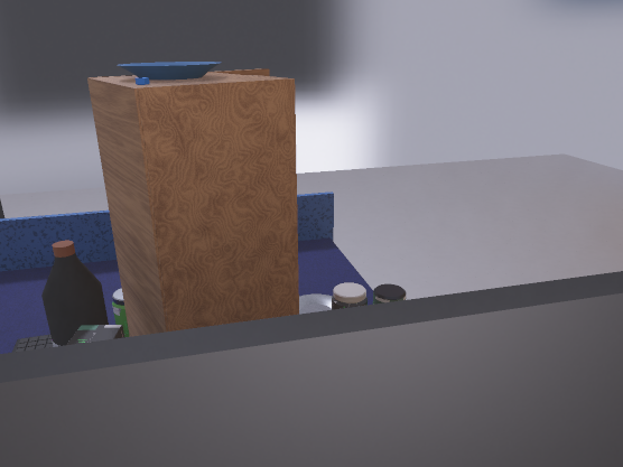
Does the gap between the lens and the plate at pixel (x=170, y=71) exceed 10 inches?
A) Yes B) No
A) Yes

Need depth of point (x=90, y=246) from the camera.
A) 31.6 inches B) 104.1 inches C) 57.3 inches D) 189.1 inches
C) 57.3 inches

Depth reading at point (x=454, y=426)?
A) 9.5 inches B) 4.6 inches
A) 9.5 inches

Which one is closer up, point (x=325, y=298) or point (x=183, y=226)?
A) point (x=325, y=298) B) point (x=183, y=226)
B) point (x=183, y=226)

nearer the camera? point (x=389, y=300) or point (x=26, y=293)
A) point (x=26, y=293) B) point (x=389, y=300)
B) point (x=389, y=300)

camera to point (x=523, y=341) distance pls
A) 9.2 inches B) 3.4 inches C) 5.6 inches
A) 9.2 inches

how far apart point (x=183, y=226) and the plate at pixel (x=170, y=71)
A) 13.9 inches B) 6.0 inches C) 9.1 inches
C) 9.1 inches

